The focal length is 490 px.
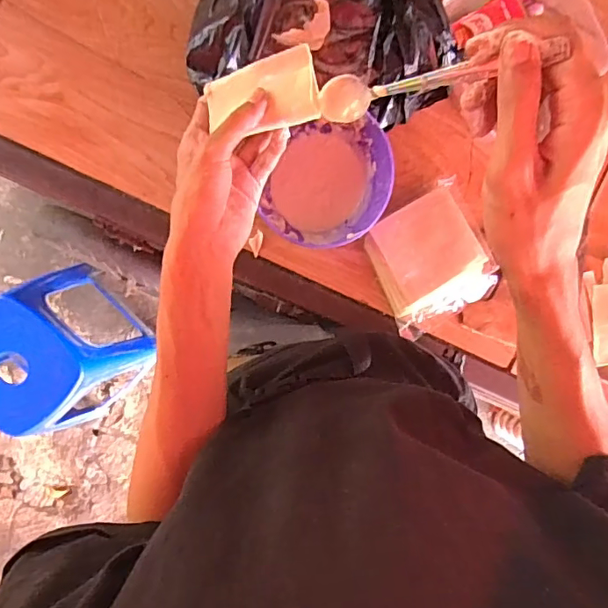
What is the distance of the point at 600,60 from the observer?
593mm

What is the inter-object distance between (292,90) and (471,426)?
1.012 feet

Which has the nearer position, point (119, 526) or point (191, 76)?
point (119, 526)

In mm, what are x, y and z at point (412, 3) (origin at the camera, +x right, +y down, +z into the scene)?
(105, -282, 536)

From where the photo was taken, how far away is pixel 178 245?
0.400 m

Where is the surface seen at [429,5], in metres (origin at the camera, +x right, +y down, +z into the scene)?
(0.121, -0.280, 0.536)

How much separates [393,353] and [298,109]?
0.227 metres

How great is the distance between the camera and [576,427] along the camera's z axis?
34.7 cm

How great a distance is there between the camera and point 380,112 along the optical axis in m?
0.568

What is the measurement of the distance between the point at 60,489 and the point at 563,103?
1620mm

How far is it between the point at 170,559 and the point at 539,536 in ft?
0.687

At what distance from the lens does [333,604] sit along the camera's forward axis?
21.1 cm

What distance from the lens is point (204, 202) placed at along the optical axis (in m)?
0.398

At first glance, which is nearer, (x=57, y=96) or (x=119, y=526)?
(x=119, y=526)

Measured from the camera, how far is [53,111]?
2.013 ft

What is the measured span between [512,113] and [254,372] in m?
0.312

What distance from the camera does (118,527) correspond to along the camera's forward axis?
13.82 inches

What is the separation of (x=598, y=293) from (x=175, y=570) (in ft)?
1.920

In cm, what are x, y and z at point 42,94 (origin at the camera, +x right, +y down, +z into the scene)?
(-30.1, -23.1, 61.3)

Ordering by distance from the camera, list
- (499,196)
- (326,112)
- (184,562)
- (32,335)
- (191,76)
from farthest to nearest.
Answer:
(32,335) → (191,76) → (326,112) → (499,196) → (184,562)

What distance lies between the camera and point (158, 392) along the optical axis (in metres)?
0.391

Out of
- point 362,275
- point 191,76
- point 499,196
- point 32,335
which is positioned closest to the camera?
point 499,196

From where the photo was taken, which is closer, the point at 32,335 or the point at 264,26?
the point at 264,26
